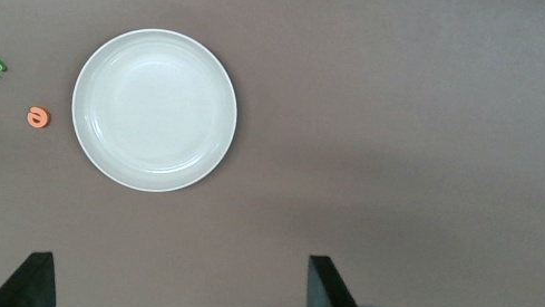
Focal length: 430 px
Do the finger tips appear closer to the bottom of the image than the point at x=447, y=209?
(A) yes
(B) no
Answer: (A) yes
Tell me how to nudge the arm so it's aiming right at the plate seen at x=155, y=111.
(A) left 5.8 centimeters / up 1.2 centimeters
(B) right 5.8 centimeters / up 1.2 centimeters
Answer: (A) left 5.8 centimeters / up 1.2 centimeters
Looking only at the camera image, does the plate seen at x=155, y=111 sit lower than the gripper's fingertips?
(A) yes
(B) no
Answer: (B) no
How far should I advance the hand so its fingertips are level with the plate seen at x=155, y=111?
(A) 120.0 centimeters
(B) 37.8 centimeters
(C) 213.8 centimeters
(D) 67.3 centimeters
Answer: (B) 37.8 centimeters
